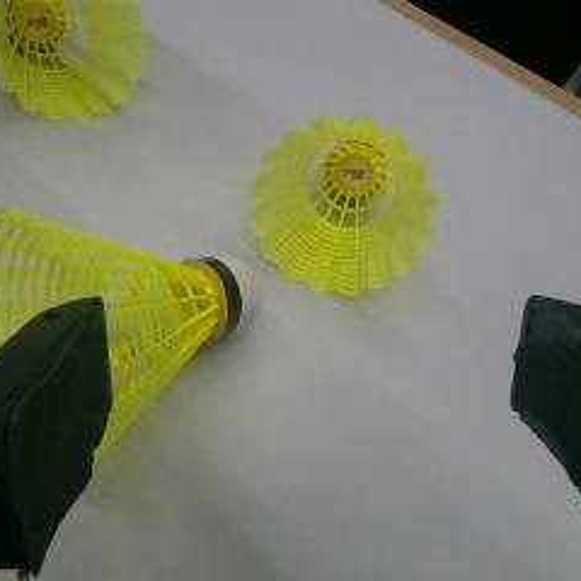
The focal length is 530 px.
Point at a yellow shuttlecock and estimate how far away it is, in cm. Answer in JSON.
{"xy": [342, 197], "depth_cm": 23.0}
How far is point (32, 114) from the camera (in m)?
0.227
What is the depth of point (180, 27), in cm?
31.3
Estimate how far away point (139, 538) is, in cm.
13.0
